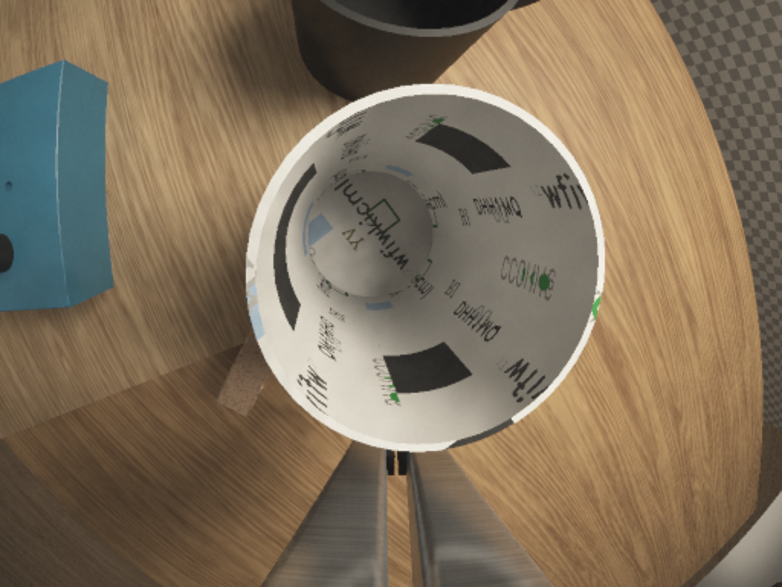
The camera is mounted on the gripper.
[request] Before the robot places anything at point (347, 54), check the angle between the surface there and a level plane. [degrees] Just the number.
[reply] 90
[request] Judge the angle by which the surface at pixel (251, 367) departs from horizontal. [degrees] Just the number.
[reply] 0
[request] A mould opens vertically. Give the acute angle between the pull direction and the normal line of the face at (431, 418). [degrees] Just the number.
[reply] 90
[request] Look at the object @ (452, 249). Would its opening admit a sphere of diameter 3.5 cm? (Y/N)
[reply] Y
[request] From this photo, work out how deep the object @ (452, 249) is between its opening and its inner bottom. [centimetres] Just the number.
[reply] 10.9
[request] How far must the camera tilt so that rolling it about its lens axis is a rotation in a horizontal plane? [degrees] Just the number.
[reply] 16
